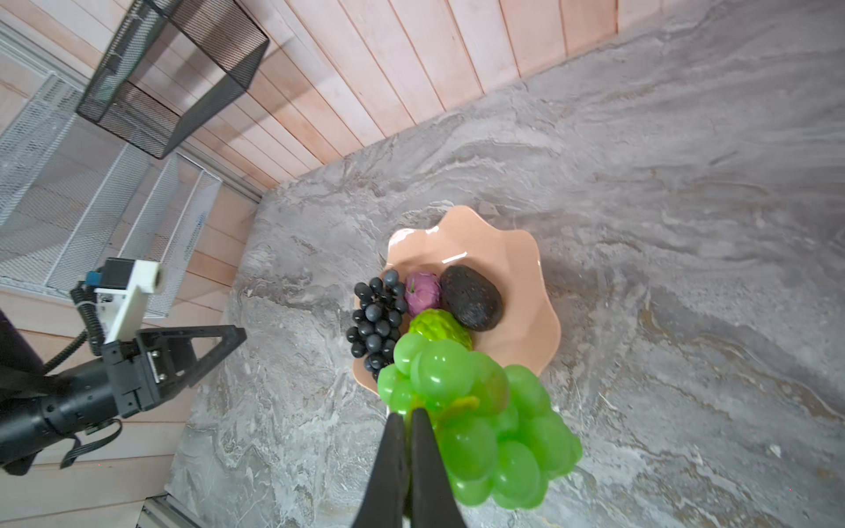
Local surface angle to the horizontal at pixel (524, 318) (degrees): 40
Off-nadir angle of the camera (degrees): 38
